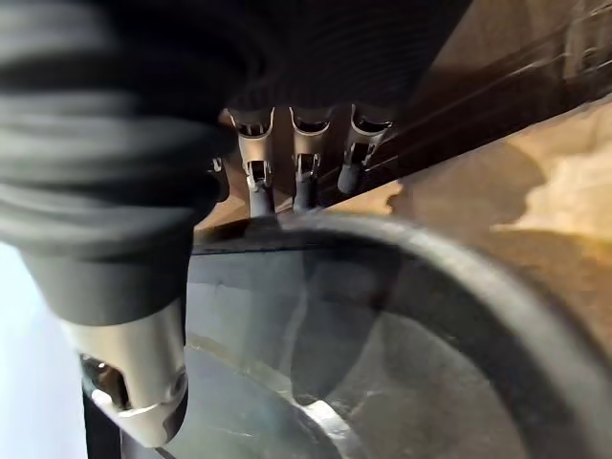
Input: Please give distance of pixel (81, 134) from pixel (503, 210). Report lengths in cm.
Output: 9.3 cm
Input: Please determine whether pixel (355, 58) is closer to the camera than pixel (24, 149). Return a boolean.
Output: false
Input: Is it pixel (503, 210) or pixel (81, 134) that's closer to the camera?
Output: pixel (81, 134)
